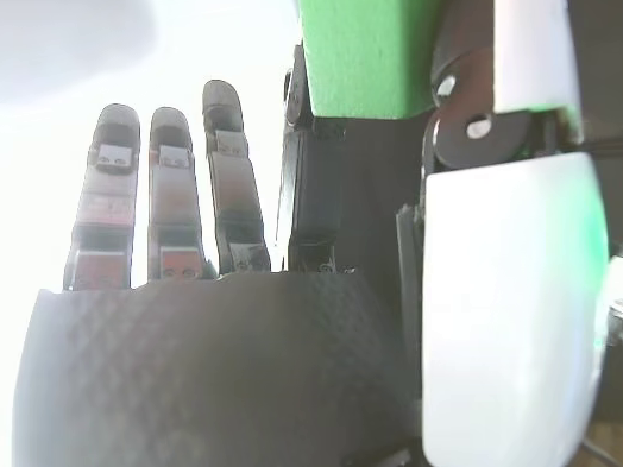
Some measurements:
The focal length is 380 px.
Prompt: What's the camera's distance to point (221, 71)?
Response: 45.5 cm.

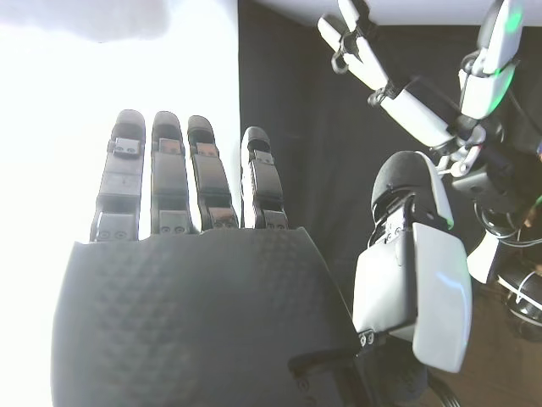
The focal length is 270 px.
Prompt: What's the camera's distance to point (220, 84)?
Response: 63.5 cm.

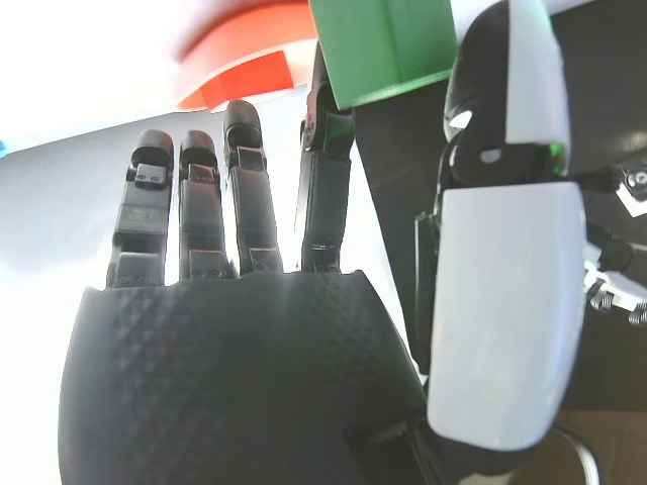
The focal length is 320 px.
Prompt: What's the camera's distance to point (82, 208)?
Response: 40.0 cm.

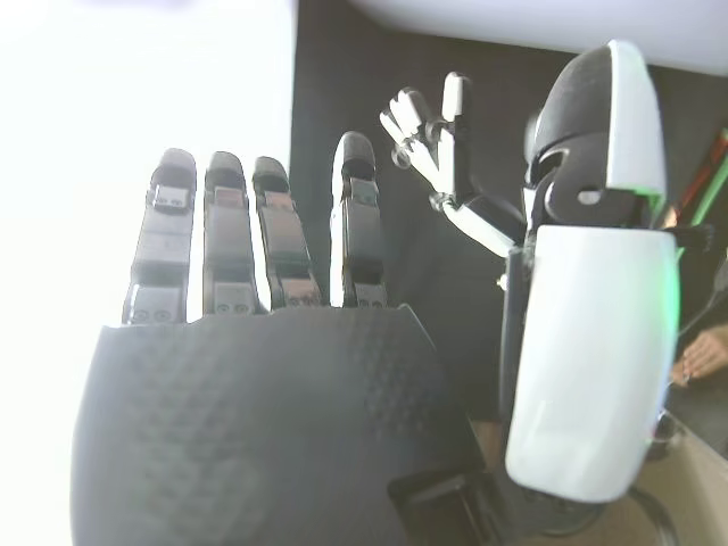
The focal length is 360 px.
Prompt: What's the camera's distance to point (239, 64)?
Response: 53.6 cm.

